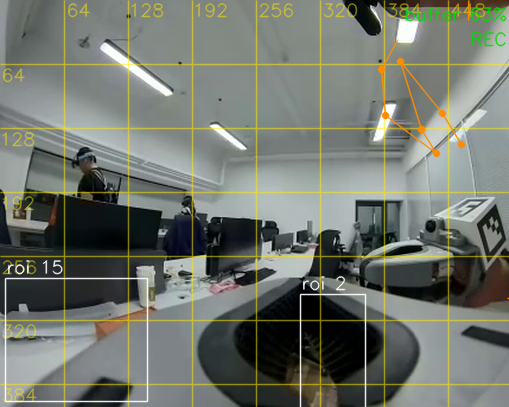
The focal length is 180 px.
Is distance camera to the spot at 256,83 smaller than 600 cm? Yep.
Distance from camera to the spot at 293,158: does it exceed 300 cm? Yep.
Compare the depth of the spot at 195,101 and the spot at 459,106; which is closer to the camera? The spot at 459,106.
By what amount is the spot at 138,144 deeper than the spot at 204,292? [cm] 231 cm.
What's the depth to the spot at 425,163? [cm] 213 cm.
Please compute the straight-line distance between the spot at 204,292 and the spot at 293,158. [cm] 390 cm.
